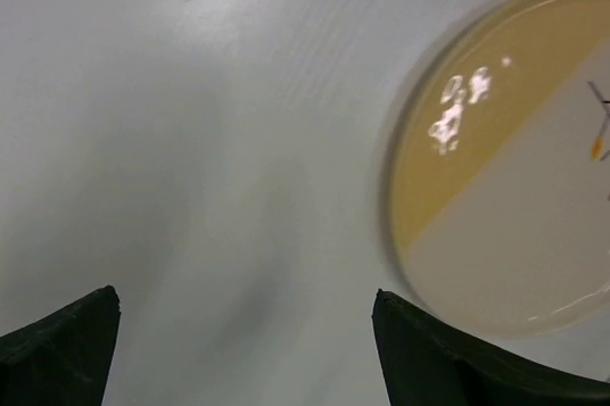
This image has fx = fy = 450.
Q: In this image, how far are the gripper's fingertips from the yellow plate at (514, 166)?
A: 192 mm
